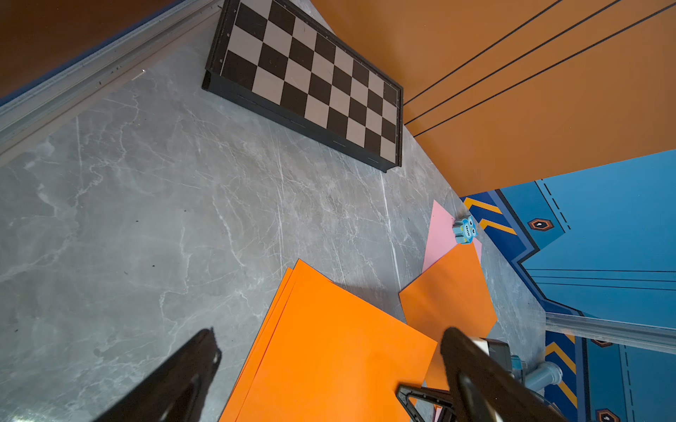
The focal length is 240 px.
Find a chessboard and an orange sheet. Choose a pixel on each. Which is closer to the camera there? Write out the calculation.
Chessboard: at (282, 68), depth ≈ 31.1 cm
Orange sheet: at (447, 298), depth ≈ 48.7 cm
Compare the depths: 31.1 < 48.7
Closer: chessboard
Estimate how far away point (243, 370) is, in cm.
26.2
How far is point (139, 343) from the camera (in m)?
0.220
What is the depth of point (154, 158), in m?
0.249
